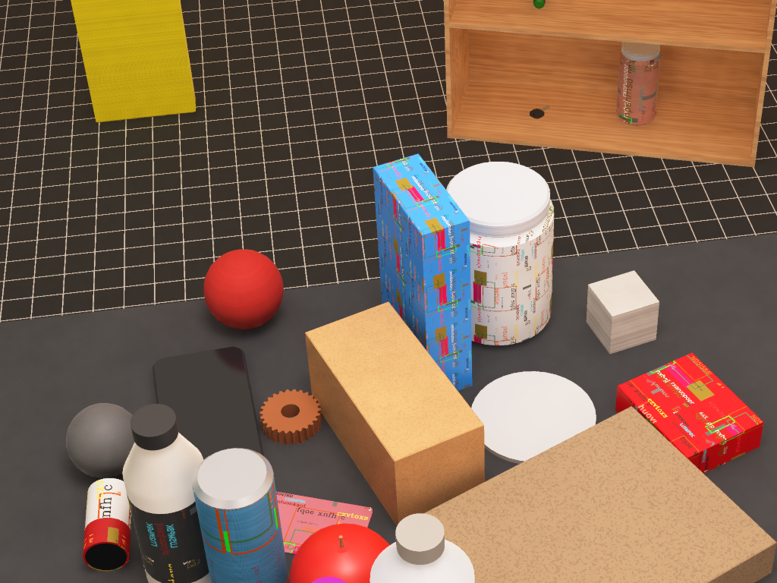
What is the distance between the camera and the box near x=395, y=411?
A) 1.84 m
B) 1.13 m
B) 1.13 m
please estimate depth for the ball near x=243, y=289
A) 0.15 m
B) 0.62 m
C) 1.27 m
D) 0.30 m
C) 1.27 m
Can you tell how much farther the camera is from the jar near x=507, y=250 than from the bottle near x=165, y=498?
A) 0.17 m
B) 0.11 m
A) 0.17 m
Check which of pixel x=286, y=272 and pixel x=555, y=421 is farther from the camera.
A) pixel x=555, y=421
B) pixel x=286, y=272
B) pixel x=286, y=272
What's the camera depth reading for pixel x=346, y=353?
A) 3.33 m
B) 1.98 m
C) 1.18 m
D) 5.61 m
C) 1.18 m
